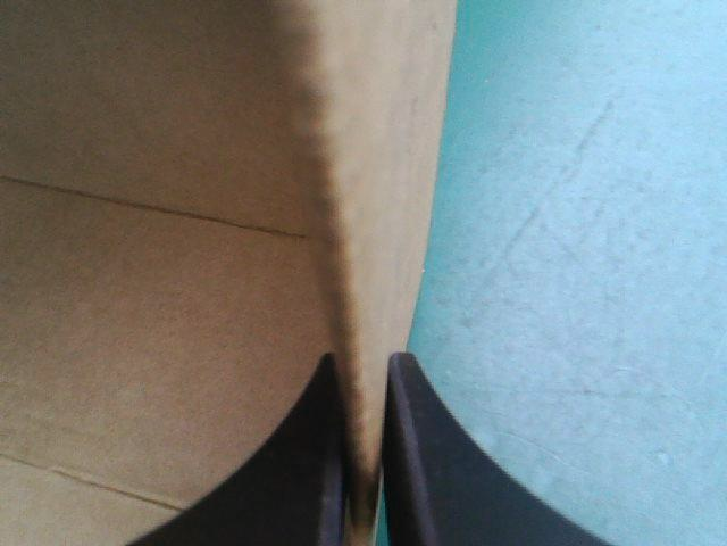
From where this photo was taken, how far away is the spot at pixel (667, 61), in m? In this image, the depth of the spot at pixel (667, 61) is roughly 0.233 m.
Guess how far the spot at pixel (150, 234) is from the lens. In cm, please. The spot at pixel (150, 234) appears at a camera distance of 20.9 cm.
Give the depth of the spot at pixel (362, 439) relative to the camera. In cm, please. The spot at pixel (362, 439) appears at a camera distance of 9.2 cm.
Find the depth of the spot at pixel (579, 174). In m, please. Measured from the camera, the spot at pixel (579, 174) is 0.218 m away.
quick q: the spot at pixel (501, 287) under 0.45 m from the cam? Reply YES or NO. YES.
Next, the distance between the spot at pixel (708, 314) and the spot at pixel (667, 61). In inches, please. A string stretched from the spot at pixel (708, 314) to the spot at pixel (667, 61) would measure 4.3 in.
